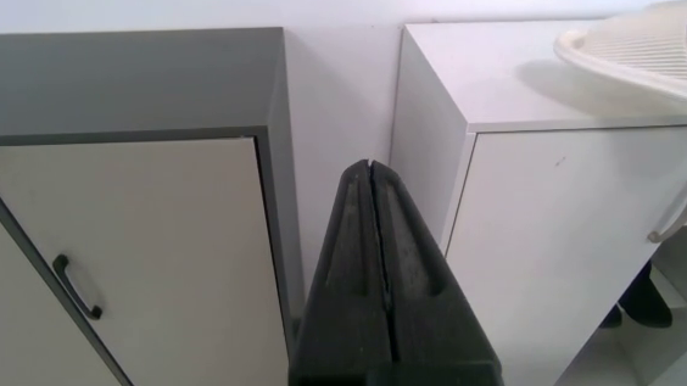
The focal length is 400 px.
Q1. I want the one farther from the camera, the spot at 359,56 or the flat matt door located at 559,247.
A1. The spot at 359,56.

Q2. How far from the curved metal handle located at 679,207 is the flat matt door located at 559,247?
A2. About 11.7 cm.

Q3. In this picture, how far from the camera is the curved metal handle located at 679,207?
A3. About 40.4 cm.

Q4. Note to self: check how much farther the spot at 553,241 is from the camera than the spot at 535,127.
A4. About 8.7 cm.

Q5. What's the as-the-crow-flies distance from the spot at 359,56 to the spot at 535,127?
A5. About 29.4 cm.

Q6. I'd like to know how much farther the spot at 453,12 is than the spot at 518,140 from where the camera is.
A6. About 18.7 cm.

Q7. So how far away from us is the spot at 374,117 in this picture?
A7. About 62.2 cm.

